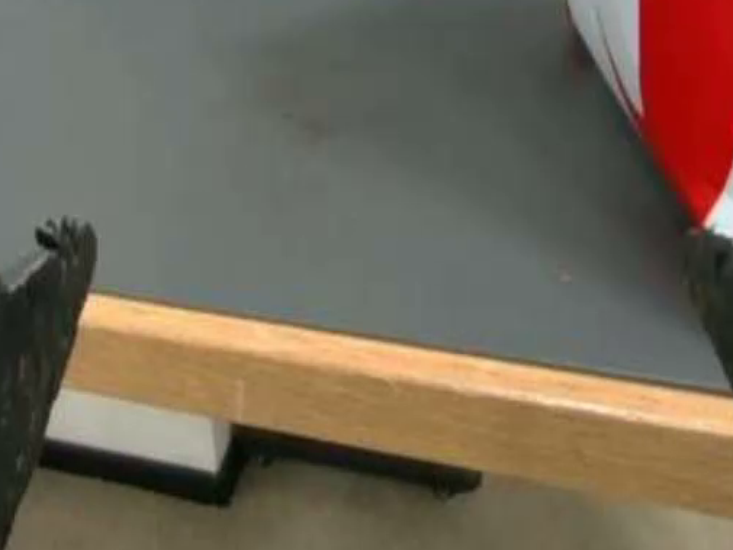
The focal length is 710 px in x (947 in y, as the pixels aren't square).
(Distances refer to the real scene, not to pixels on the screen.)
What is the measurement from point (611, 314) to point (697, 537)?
1109 millimetres

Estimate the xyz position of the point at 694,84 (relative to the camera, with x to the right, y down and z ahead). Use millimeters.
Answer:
(99, -44, 219)

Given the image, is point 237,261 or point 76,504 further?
point 76,504

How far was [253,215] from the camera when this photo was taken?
0.283 meters

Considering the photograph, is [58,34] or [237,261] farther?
[58,34]

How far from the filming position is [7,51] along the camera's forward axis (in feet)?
1.370

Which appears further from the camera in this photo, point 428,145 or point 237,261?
point 428,145

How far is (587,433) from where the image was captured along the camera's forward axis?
8.67 inches

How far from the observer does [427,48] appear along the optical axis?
1.379 feet

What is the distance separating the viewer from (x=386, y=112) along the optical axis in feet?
1.161

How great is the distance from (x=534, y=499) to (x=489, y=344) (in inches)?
42.43

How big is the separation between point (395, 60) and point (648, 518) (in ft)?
3.335

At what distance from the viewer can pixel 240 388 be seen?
0.787ft

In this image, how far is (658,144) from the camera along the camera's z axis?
9.56 inches

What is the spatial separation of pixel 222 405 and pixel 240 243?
0.050 m

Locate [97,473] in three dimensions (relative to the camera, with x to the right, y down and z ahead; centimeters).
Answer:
(-48.4, 26.8, 125.1)

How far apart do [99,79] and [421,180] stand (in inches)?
7.84

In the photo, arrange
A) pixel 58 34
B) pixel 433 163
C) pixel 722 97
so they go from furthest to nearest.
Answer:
pixel 58 34 → pixel 433 163 → pixel 722 97

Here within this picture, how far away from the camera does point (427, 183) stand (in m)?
0.301

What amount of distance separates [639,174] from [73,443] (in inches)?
46.47

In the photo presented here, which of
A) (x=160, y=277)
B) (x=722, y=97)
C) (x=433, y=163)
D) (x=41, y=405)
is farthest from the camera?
(x=433, y=163)

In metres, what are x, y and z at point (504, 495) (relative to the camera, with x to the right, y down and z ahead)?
(0.237, 0.288, 1.251)

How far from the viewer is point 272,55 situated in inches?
16.07
